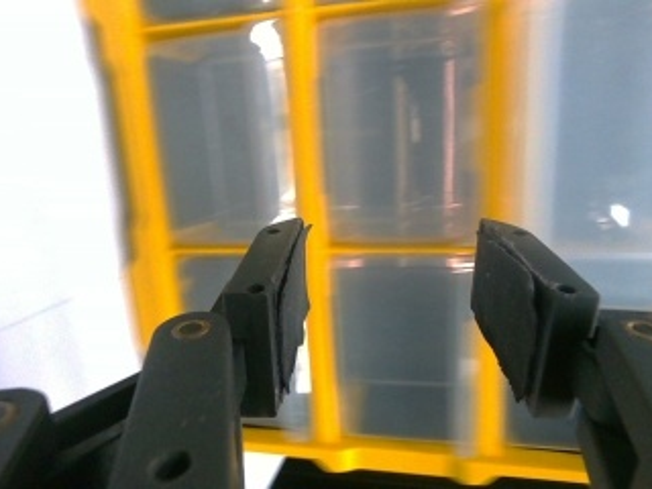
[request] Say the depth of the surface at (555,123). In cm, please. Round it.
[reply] 20 cm
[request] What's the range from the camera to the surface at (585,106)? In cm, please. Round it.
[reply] 20 cm
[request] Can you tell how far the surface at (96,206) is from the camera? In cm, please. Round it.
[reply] 25 cm
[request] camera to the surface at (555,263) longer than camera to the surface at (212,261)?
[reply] no
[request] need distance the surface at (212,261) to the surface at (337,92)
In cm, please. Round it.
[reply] 12 cm
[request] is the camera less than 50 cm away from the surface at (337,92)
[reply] yes
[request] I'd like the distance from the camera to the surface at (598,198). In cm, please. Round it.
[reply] 21 cm
